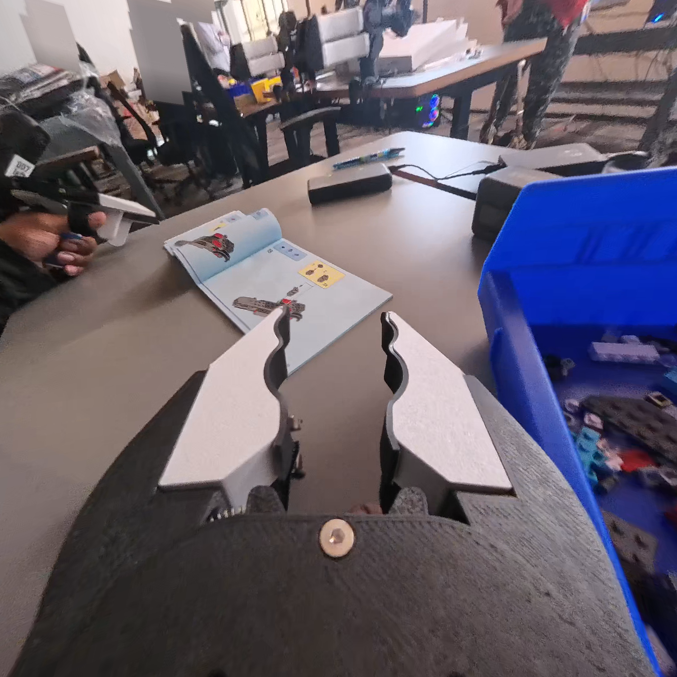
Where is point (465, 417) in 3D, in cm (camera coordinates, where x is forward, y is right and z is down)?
(7.9, 3.5, 2.2)

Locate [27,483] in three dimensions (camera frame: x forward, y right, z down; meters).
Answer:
(0.203, -0.218, 0.102)

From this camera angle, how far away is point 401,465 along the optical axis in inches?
2.78

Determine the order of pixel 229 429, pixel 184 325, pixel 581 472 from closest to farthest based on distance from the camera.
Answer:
pixel 229 429 → pixel 581 472 → pixel 184 325

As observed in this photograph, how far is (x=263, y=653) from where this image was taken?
3.9 centimetres

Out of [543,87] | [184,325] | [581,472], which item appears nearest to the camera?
[581,472]

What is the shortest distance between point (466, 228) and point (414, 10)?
4.173ft

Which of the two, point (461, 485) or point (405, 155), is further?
point (405, 155)

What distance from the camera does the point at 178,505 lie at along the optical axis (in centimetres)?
5.8

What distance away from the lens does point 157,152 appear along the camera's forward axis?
292.9cm

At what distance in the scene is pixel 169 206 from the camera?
10.289 feet

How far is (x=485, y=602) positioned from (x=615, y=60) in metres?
3.64

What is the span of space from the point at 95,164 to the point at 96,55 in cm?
157.7

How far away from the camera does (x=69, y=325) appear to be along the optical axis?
0.34 metres

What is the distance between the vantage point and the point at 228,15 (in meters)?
4.86

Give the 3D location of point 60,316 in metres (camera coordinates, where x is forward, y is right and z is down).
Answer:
(0.351, -0.336, -0.027)

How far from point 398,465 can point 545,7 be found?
8.786ft

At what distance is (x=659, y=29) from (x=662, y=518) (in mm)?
2904

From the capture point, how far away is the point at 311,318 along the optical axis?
0.27 meters

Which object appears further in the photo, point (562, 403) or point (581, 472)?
point (562, 403)

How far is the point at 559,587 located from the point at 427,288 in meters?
0.25

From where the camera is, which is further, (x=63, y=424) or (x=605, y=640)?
(x=63, y=424)

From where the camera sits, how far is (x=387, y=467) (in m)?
0.08
